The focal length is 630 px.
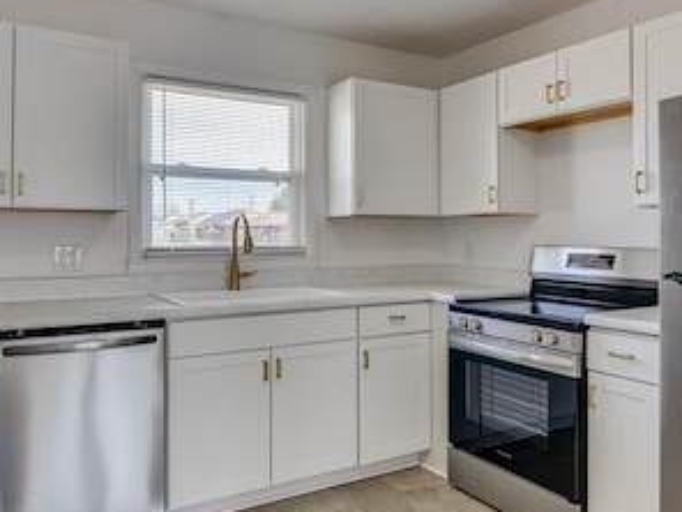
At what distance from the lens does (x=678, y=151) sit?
1893 mm

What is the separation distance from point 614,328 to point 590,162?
1.11m

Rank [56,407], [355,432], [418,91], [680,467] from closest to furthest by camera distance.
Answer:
1. [680,467]
2. [56,407]
3. [355,432]
4. [418,91]

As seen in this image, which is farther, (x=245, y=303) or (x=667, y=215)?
(x=245, y=303)

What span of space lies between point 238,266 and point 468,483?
1594 millimetres

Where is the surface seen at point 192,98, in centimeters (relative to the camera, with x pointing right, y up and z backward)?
(-78, 84, -334)

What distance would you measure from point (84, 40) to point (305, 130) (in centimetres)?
130

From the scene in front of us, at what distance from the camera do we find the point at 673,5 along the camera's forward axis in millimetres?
2795

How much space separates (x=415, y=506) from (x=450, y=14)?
8.23 feet

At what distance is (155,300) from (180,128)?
953 millimetres

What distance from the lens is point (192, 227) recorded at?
11.0ft

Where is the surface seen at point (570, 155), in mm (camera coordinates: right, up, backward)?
(1199, 527, -3281)

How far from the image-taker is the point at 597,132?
313 cm

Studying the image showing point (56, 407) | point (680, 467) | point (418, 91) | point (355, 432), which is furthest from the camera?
point (418, 91)

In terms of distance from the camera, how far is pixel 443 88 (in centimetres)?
398

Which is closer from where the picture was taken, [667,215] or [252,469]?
[667,215]

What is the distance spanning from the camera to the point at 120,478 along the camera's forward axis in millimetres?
2556

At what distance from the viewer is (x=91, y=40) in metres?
2.78

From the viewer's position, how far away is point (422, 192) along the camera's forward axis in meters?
3.73

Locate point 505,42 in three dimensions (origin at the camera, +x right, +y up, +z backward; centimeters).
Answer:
(98, 127, -373)

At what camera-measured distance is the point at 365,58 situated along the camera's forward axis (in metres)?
3.93

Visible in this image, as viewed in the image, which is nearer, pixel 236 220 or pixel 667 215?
pixel 667 215

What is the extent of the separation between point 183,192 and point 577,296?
2.07 meters
